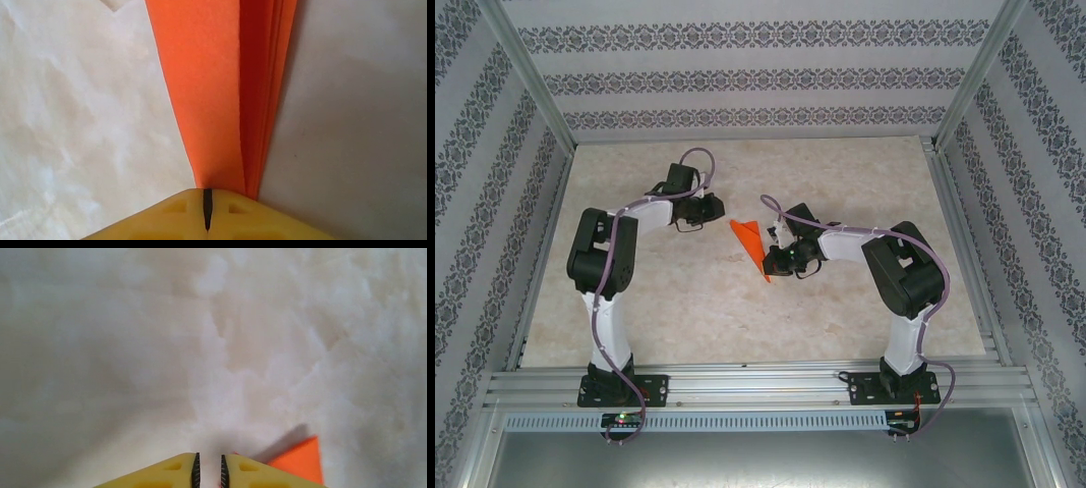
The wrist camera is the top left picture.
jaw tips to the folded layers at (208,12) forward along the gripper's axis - 0.7 cm
